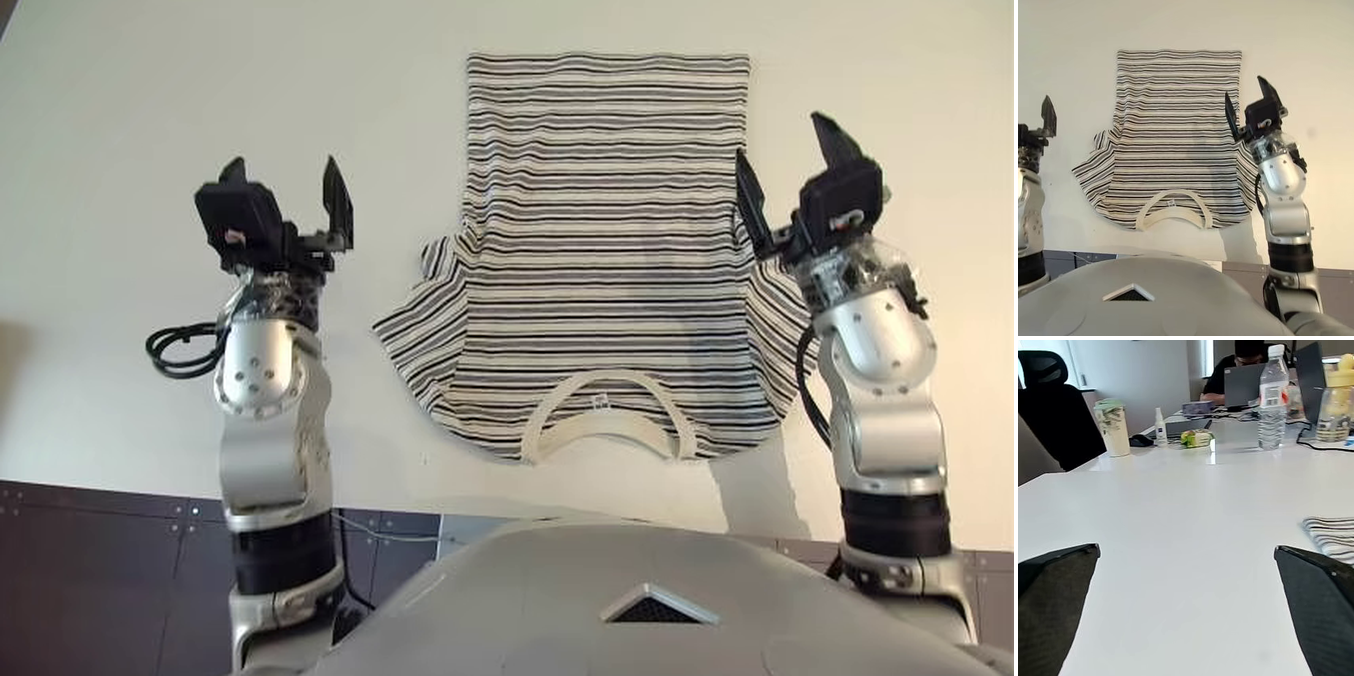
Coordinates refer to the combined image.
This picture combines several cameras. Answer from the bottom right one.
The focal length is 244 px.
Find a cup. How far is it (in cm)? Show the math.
Location: (1113, 426)
Opposite edges: (1099, 430), (1126, 426)
Apparent span = √((1126 - 1099)² + (430 - 426)²) = 27 px
Real span ≈ 7.9 cm
Distance = focal length · real span / apparent span = 244 · 7.9 / 27 = 71.4 cm
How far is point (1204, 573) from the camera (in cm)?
27.1
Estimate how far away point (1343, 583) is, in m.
0.062
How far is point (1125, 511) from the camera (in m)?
0.434
